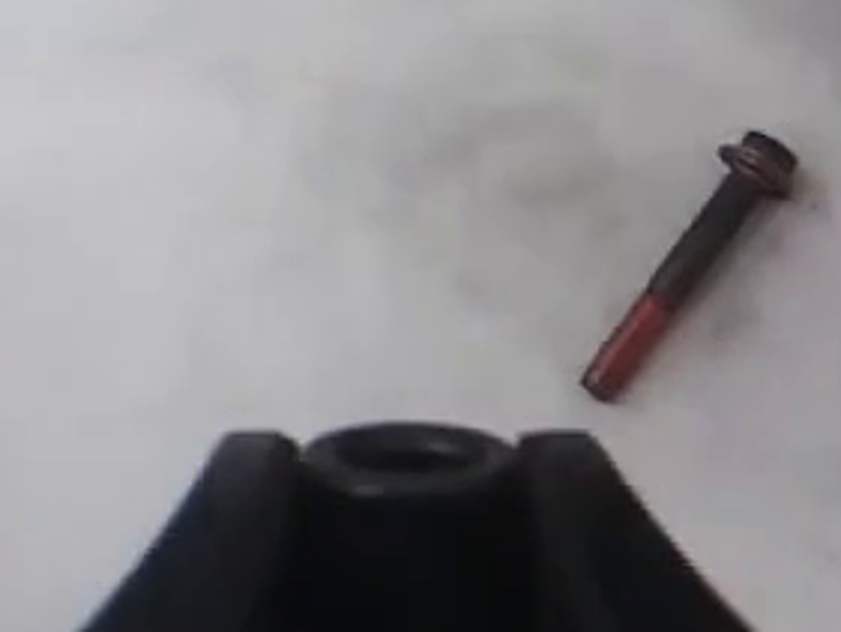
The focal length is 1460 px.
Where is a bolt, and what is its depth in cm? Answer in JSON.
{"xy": [761, 166], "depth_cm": 34.5}
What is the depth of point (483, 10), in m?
0.404
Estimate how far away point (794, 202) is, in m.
0.355
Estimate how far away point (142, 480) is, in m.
0.374
